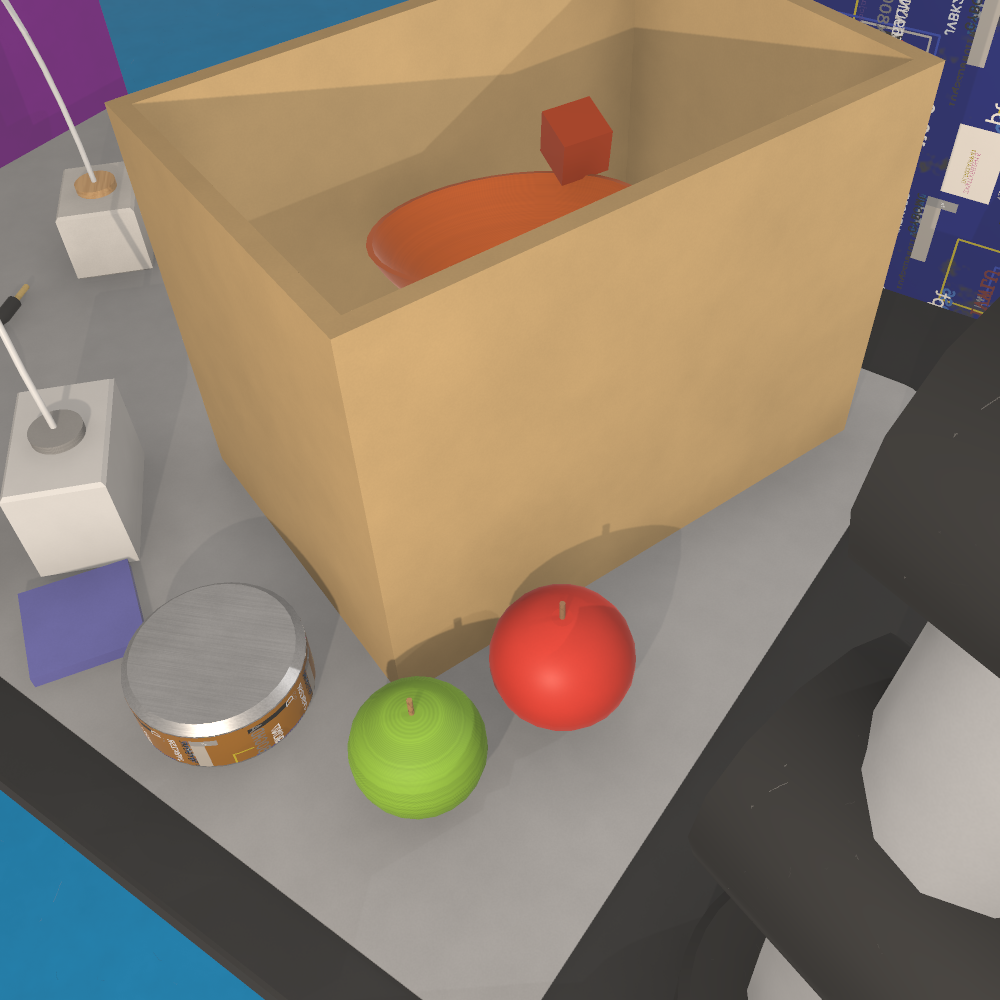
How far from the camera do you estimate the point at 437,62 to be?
543 millimetres

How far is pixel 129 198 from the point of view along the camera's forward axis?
729 mm

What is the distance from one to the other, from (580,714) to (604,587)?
10.2 centimetres

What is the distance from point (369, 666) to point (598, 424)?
166mm

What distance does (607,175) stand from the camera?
26.13 inches

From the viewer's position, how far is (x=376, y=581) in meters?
0.455

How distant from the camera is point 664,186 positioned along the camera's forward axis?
1.335ft

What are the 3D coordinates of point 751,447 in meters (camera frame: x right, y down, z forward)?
(0.133, -0.028, 0.573)

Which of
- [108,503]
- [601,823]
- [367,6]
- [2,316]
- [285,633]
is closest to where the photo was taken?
[601,823]

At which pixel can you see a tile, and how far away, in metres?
(79, 621), 0.547 metres

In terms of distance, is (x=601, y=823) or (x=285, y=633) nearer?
(x=601, y=823)

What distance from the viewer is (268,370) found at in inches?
17.44

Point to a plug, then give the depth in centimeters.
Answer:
[12,305], 72.4 centimeters

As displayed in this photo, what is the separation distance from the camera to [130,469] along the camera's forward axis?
23.33 inches

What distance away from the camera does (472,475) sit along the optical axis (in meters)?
0.444

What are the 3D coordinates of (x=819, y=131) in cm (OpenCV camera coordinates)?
(13.0, -15.0, 44.1)

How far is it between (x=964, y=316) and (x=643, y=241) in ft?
1.196

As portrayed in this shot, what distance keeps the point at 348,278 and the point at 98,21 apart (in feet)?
2.025

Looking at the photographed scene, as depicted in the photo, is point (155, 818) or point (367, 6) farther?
point (367, 6)
